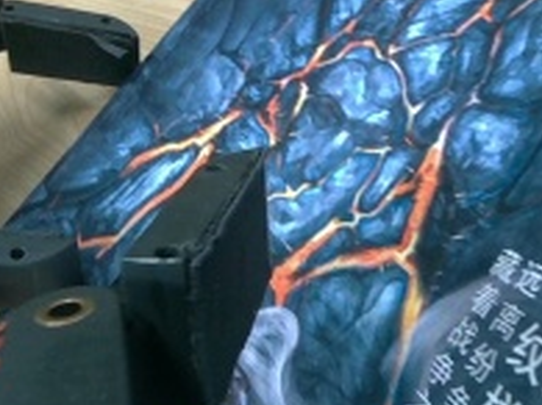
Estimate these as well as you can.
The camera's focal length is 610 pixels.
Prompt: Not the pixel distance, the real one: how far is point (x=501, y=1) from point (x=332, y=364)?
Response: about 8.4 cm

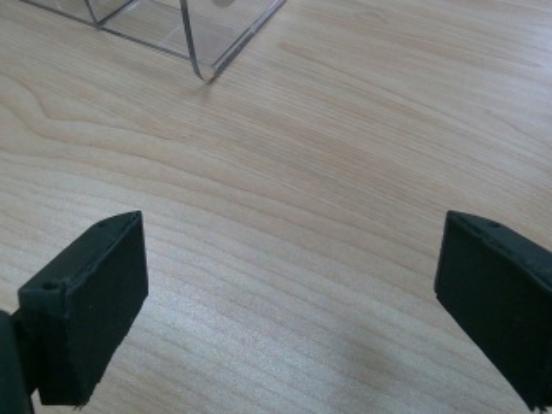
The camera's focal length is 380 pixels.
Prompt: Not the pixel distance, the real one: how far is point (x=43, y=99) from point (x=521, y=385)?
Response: about 20.8 cm

